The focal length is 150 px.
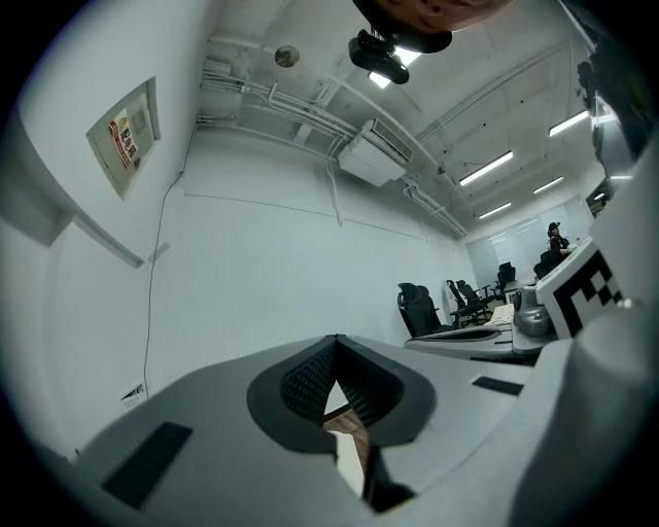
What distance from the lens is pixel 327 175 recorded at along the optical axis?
1891 mm

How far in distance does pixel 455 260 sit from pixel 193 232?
218.50 inches

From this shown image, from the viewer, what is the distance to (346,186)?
202.6 cm

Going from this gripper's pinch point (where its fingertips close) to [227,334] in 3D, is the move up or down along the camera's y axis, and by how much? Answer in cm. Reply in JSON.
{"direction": "down", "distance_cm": 43.5}

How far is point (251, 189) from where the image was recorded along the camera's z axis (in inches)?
50.33

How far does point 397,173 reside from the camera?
1960mm

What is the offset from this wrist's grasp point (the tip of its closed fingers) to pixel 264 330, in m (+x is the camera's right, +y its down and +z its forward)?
(-0.502, 0.448, 0.921)

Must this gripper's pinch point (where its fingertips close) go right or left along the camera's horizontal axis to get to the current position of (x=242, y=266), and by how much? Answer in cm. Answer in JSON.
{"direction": "left", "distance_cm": 68.2}

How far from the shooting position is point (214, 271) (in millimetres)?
958

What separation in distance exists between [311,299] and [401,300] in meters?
0.75

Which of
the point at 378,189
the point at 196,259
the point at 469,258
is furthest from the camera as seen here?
the point at 469,258

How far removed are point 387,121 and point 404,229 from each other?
1.71 metres

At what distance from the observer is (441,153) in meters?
2.30

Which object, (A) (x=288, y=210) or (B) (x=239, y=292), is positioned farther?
(A) (x=288, y=210)

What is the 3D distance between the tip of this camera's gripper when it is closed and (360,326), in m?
1.54

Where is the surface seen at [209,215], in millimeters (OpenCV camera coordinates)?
(-972, -373, 1024)

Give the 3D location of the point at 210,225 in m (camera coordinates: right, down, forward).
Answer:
(-0.939, -0.284, 1.012)

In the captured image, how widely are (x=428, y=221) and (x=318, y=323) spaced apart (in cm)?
366.0

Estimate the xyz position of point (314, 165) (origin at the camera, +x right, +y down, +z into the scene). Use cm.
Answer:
(-22.4, -126.5, 182.2)

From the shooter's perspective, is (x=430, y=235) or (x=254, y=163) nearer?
(x=254, y=163)

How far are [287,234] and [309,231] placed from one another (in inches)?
8.99

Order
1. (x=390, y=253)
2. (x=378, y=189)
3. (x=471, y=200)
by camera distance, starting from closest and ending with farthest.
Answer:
(x=390, y=253) < (x=378, y=189) < (x=471, y=200)

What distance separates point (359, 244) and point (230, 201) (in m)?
1.41

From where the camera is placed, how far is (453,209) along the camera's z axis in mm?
4100

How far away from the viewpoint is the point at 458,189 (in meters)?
2.58

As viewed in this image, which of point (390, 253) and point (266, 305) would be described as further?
point (390, 253)

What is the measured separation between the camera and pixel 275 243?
1.27 m
